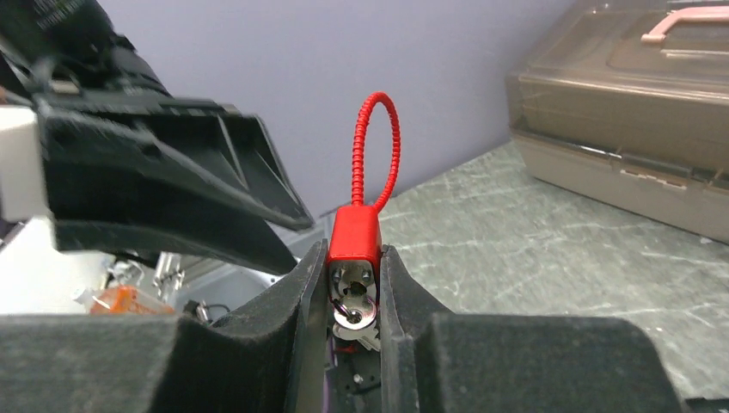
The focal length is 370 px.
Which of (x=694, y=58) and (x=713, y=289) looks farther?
(x=713, y=289)

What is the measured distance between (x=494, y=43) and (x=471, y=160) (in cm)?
21.8

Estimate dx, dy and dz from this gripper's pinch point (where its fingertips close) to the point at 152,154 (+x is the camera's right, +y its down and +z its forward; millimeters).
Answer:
(-97, -42, 24)

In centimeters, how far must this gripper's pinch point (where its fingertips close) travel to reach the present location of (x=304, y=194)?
65.0

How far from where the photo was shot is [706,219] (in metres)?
0.433

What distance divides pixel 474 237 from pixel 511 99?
22.3 cm

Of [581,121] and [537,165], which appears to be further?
[537,165]

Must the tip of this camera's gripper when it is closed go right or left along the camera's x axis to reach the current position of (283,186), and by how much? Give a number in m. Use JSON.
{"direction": "left", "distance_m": 0.041}

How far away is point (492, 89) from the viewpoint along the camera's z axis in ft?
2.236

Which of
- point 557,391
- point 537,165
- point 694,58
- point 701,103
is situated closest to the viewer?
point 557,391

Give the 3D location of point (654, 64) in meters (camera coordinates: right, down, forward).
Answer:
(0.309, -0.152, 0.402)

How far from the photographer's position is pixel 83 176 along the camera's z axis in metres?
0.176

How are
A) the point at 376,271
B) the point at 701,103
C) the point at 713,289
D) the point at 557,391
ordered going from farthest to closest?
the point at 713,289 → the point at 701,103 → the point at 376,271 → the point at 557,391

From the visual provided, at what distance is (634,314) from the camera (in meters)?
0.445

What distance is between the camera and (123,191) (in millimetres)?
189

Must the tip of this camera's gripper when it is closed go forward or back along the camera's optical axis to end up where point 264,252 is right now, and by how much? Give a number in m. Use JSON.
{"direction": "forward", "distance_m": 0.056}

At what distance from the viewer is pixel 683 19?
419 mm

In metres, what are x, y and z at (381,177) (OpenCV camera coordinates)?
(0.021, -0.056, 0.771)

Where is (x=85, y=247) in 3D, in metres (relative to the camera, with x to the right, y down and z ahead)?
(-0.146, 0.022, 0.188)

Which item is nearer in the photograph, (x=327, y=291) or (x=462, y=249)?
(x=327, y=291)

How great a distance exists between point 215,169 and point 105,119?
5.1 cm

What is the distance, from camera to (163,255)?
105.3cm

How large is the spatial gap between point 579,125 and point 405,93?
0.293 m

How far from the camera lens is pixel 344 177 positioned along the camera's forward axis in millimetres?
766

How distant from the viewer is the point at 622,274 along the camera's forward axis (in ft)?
1.572

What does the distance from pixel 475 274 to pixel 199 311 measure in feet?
1.899

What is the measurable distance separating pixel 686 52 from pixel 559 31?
0.163m
